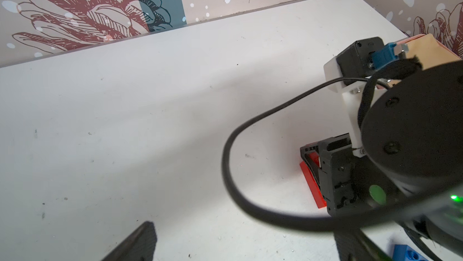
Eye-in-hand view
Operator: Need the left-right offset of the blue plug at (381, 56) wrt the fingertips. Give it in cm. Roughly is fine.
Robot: 11 cm to the right.
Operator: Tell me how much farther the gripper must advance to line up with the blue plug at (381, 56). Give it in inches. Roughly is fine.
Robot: 4 in.
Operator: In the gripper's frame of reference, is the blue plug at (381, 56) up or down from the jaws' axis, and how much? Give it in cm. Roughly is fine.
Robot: 6 cm up.
